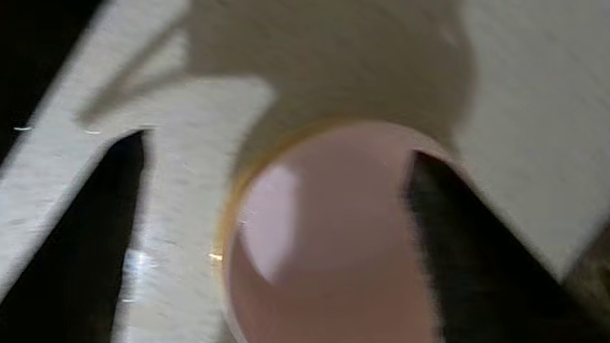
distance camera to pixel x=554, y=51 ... 31 centimetres
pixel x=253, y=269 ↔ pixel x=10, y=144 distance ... 14 centimetres
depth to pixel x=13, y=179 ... 26 centimetres
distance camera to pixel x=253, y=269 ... 29 centimetres
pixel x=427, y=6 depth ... 29 centimetres
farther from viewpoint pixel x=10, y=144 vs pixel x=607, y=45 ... pixel x=607, y=45
